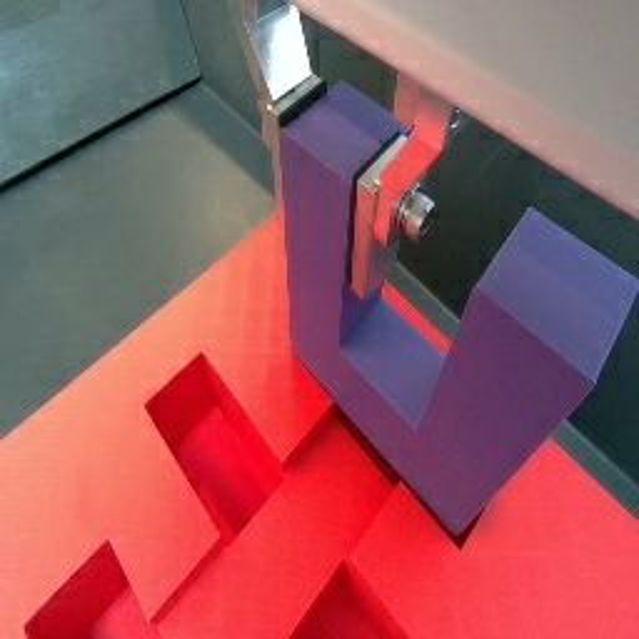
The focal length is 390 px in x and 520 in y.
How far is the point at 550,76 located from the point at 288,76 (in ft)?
0.29

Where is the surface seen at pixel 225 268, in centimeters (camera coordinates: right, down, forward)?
(-5.0, -2.2, 22.5)

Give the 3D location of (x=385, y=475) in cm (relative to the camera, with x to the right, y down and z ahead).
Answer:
(3.5, 5.5, 18.4)

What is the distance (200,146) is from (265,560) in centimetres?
28.9

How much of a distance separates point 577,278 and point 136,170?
34.0cm

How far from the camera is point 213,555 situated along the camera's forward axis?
16.2 cm

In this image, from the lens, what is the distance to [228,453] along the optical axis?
22.3 centimetres

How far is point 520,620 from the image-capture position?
149 millimetres

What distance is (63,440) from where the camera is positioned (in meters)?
0.17

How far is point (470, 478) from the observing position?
0.13m

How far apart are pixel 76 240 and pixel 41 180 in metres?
0.07

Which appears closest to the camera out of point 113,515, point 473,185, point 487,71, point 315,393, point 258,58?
point 487,71

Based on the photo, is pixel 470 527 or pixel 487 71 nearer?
pixel 487 71

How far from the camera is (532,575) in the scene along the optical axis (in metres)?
0.16

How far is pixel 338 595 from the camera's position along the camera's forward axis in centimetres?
18.8

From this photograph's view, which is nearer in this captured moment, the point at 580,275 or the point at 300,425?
the point at 580,275

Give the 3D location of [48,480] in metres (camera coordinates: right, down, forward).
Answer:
(-0.114, 0.052, 0.167)

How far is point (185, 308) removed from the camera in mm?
211

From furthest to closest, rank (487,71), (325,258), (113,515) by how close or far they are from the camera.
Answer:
(113,515)
(325,258)
(487,71)

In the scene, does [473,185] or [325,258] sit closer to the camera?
[325,258]

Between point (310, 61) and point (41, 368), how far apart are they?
25.1 cm

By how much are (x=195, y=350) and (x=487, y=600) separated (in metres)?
0.15

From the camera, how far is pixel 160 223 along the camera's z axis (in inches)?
12.30
